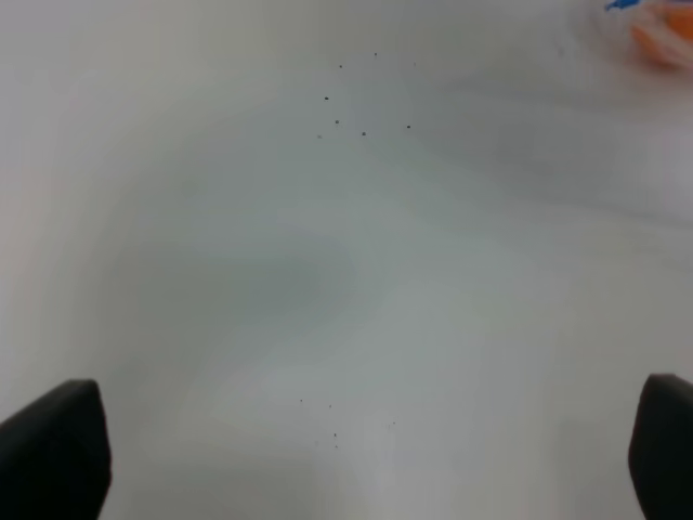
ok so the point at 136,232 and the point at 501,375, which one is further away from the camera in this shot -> the point at 136,232
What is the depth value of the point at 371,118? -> 47.6 cm
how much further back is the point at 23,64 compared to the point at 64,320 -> 12.0 cm
